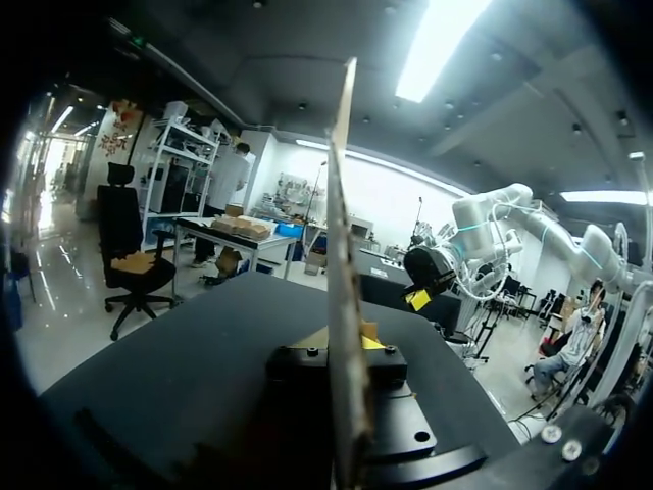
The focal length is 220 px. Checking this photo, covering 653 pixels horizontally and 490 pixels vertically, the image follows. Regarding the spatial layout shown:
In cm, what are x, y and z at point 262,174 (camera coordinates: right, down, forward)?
(-166.3, -178.6, 443.9)

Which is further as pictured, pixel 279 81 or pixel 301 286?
pixel 279 81

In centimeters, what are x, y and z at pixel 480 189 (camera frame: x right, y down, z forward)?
(360.9, -159.1, 433.6)

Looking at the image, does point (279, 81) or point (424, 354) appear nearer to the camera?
point (424, 354)

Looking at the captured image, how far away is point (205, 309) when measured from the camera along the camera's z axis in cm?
40.2

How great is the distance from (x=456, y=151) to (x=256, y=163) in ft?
14.741

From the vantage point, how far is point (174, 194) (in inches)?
85.58

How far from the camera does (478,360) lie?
1.761 m

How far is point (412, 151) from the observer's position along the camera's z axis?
14.028ft

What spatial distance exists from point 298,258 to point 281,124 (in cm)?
312.3

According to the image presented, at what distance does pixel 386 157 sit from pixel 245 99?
10.494 feet

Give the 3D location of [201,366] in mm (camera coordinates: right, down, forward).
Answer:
(-207, 175, 247)

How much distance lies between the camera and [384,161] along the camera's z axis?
4425mm

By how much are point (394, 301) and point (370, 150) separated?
4.041 meters

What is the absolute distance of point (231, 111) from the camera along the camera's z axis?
3.200 meters

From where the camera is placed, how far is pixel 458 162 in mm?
4274

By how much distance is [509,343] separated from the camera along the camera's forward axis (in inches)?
92.29

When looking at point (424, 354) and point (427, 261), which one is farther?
point (424, 354)

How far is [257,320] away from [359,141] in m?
4.678

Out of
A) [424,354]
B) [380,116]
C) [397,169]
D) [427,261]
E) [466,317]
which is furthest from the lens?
[397,169]

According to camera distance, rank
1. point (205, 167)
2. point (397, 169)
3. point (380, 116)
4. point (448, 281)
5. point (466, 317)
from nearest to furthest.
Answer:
point (448, 281) → point (466, 317) → point (205, 167) → point (380, 116) → point (397, 169)

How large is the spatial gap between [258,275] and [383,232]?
4342mm

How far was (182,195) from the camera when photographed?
233.6cm
